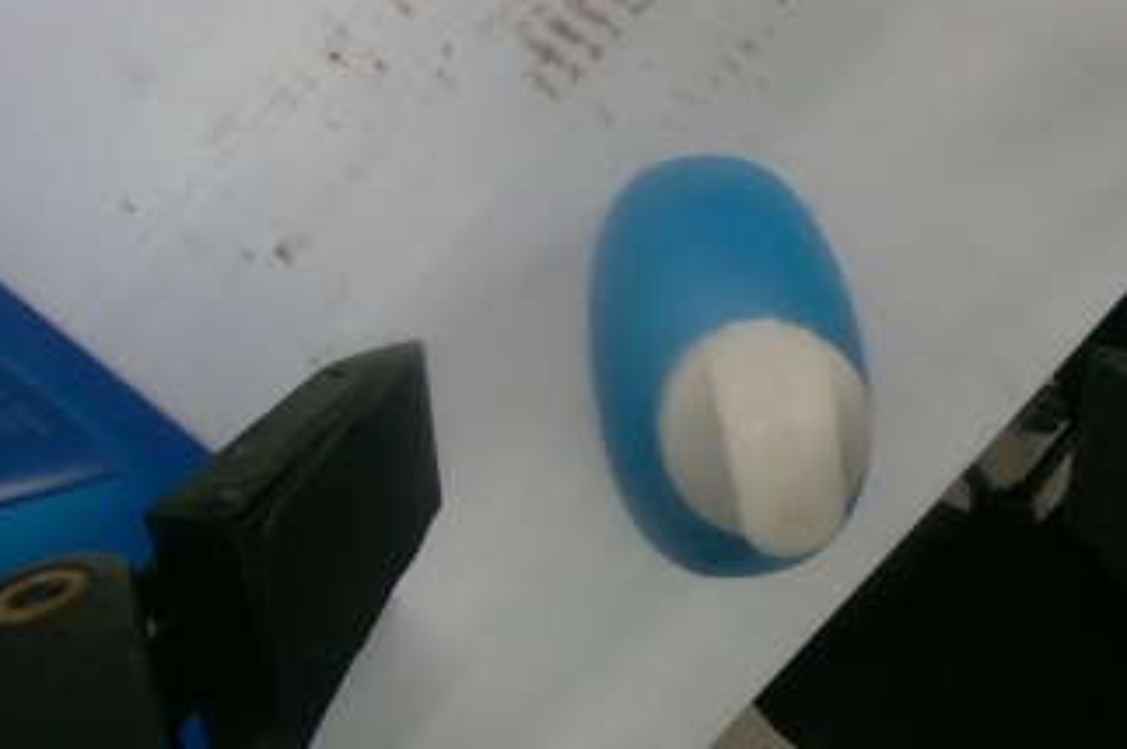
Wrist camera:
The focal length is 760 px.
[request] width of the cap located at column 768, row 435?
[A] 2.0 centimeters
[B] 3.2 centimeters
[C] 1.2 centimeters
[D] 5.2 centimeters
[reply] B
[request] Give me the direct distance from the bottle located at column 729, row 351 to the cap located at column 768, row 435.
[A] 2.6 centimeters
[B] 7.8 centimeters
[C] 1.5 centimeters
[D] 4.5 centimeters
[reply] C
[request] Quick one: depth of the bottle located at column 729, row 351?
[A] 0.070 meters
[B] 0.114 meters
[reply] B
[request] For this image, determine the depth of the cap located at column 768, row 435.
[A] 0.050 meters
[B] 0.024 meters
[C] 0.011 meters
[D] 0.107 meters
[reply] D
